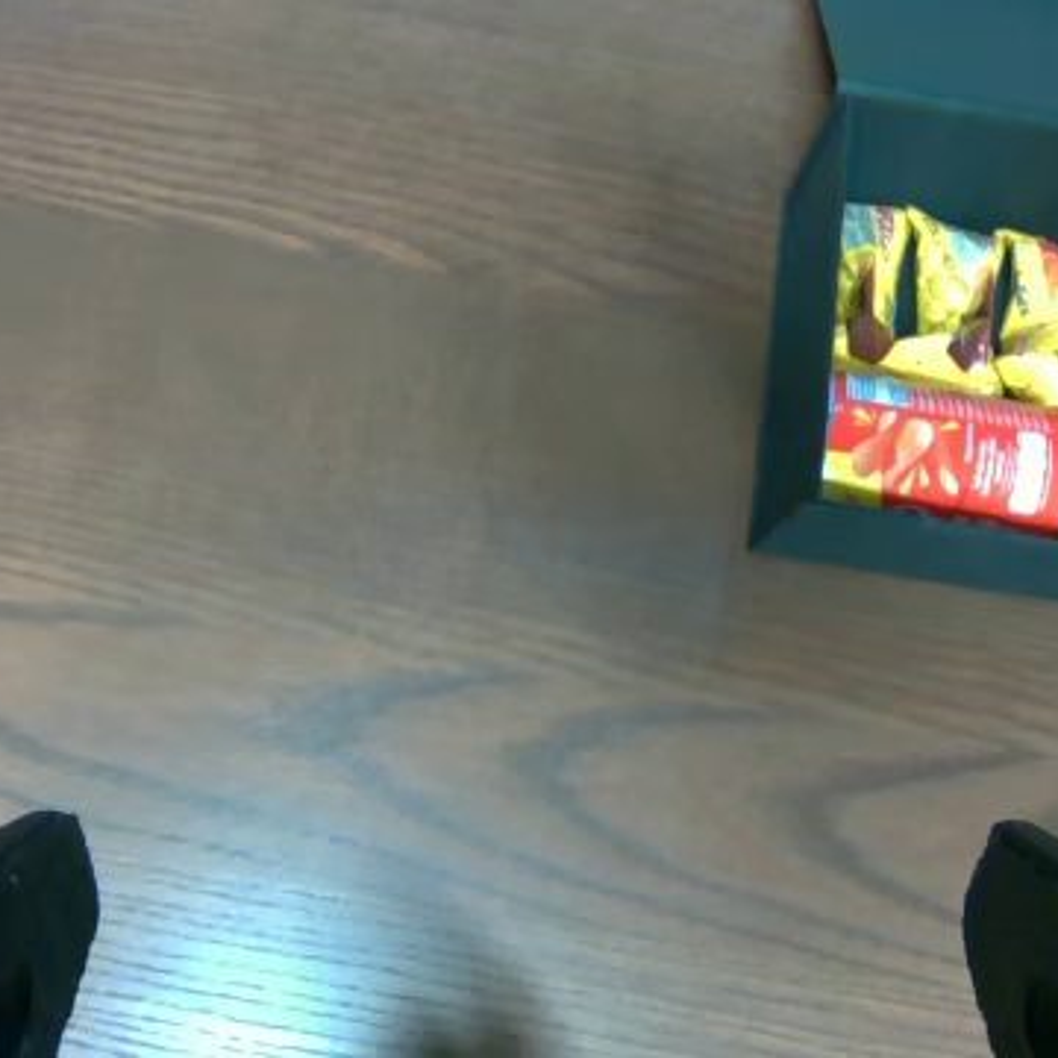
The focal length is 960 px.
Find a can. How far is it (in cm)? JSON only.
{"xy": [965, 456], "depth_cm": 35.9}
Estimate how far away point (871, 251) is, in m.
0.424
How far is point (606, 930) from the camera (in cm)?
37.4
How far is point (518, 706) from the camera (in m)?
0.396
